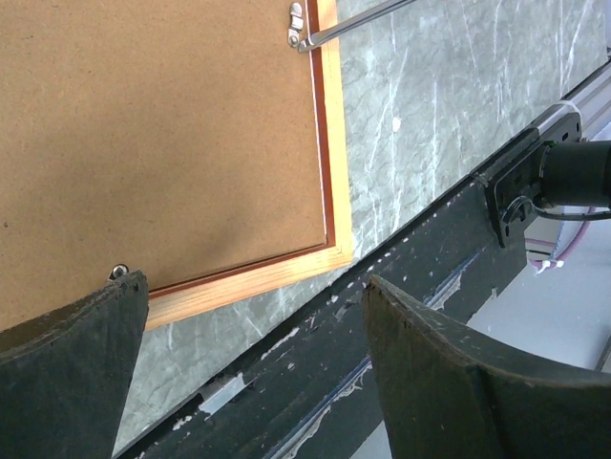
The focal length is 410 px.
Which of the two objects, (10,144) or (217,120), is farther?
(217,120)

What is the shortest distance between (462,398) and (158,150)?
6.27 inches

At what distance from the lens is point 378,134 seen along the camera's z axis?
0.293 m

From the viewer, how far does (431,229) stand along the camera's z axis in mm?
343

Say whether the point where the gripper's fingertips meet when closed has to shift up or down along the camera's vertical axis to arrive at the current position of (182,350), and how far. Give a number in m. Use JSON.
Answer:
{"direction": "down", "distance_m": 0.046}

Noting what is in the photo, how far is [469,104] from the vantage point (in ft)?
1.189

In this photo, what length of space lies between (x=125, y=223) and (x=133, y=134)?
39mm

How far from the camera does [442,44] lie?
331 millimetres

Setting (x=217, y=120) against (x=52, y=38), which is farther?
(x=217, y=120)

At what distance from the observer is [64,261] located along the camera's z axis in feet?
0.537

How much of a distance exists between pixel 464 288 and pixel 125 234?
0.300m

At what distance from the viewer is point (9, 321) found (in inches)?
6.02

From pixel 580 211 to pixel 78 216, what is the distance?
0.494 meters

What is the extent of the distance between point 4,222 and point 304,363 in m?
0.188

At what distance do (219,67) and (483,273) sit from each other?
1.015 feet

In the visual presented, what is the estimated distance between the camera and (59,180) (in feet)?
0.523

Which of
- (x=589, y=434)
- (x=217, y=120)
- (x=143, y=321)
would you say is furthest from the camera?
(x=217, y=120)

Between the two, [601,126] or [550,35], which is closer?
[550,35]

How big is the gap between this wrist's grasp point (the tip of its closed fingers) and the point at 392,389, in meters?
0.060

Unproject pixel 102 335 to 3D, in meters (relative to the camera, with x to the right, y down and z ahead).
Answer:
(-0.053, 0.028, 0.104)

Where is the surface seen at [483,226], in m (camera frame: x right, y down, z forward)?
(0.162, -0.003, 0.392)

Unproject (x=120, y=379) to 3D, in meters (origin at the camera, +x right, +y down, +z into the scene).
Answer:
(-0.055, 0.044, 0.117)

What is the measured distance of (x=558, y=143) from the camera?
42.7 centimetres

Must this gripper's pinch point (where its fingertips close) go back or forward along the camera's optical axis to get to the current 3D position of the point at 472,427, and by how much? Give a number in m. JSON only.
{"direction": "back", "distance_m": 0.078}

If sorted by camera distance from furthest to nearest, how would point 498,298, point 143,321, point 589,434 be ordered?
point 498,298
point 143,321
point 589,434

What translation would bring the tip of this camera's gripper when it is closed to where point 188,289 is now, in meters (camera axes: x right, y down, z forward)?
(-0.037, 0.010, 0.044)

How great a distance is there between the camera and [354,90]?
275 mm
